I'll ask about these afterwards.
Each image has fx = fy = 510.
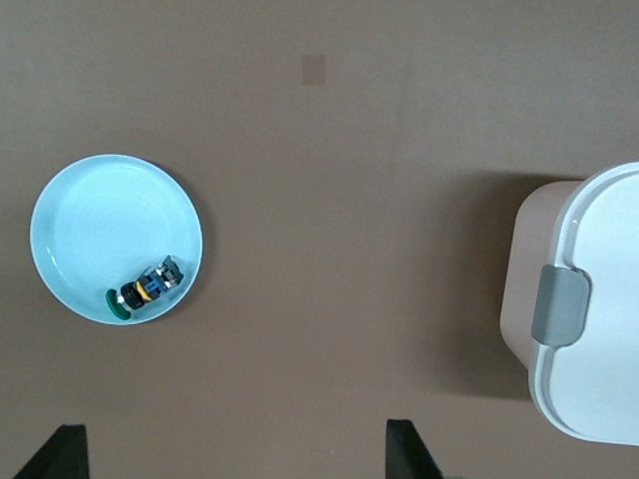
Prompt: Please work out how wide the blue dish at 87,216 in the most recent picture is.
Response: around 19 cm

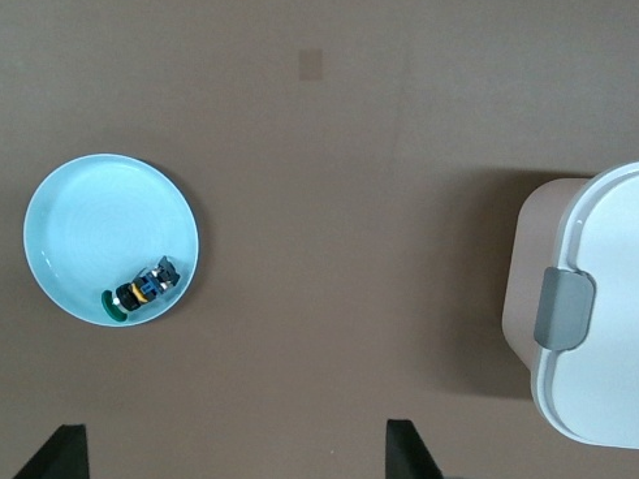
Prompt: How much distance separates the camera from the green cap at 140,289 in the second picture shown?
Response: around 51 cm

